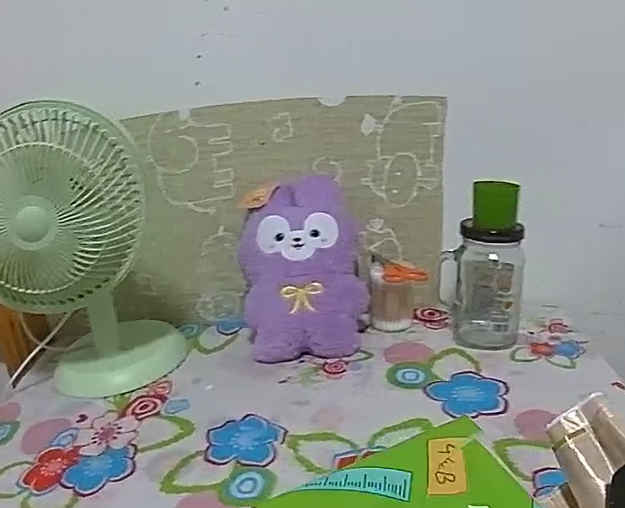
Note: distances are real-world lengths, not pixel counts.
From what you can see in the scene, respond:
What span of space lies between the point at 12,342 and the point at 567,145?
0.804 metres

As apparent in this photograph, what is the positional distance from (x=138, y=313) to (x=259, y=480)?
0.407 metres

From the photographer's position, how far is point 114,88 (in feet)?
2.235

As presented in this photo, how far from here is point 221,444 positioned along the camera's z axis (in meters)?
0.476

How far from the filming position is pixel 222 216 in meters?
0.730

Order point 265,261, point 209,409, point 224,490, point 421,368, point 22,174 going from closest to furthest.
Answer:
point 224,490, point 22,174, point 209,409, point 421,368, point 265,261

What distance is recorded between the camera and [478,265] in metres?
0.601

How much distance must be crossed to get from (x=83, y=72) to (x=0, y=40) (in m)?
0.148

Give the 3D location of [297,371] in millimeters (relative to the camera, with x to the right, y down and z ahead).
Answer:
(-17, 125, 597)

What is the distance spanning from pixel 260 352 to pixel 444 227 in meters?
0.292

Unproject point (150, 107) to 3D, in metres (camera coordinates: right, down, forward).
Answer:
(-0.207, -0.197, 0.690)

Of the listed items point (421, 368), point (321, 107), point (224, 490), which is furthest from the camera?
point (321, 107)

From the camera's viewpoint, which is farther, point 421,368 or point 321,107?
point 321,107

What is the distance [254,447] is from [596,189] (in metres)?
0.565

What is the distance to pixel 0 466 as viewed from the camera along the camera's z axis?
47.0 centimetres

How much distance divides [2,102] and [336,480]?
2.521 feet

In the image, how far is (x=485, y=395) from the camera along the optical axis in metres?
0.519

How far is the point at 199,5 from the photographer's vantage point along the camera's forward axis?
0.655m

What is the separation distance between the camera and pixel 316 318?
0.611 meters

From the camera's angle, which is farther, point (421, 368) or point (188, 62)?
point (188, 62)

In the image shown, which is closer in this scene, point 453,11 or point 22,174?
point 22,174

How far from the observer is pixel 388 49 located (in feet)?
2.201

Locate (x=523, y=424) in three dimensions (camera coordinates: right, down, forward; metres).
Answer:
(0.191, 0.149, 0.466)
